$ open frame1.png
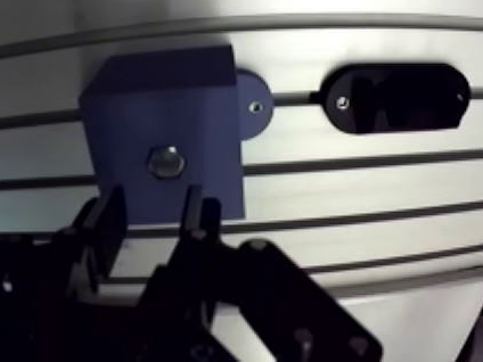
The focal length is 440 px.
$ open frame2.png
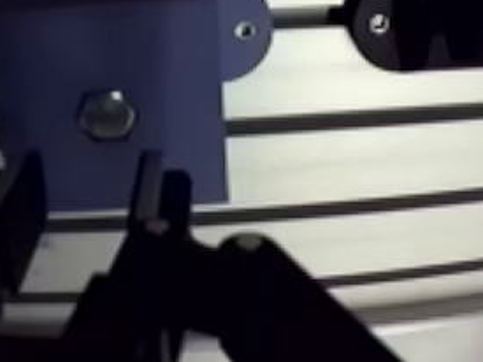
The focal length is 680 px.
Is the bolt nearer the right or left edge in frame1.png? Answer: Left
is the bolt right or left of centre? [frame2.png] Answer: Left
